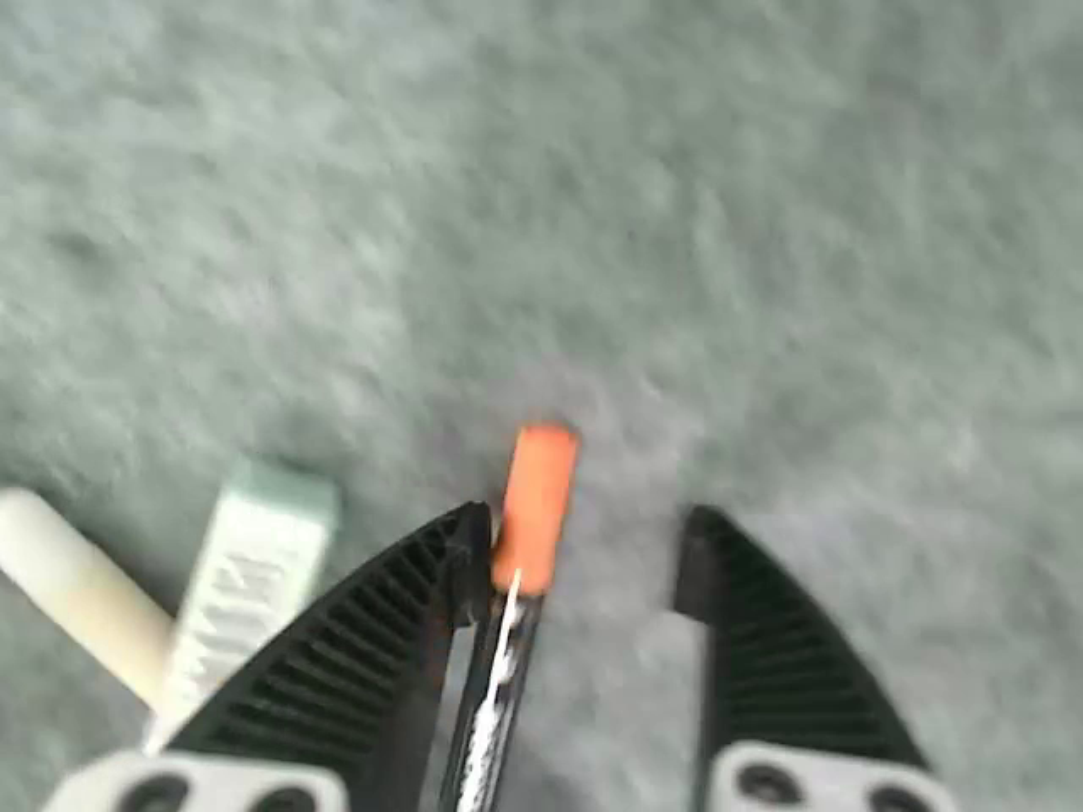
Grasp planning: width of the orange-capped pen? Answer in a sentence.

The breadth of the orange-capped pen is about 0.4in.

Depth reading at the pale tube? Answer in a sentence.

The range from the camera to the pale tube is 4.9in.

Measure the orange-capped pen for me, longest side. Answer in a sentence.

Measured end to end, the orange-capped pen is approximately 1.1in.

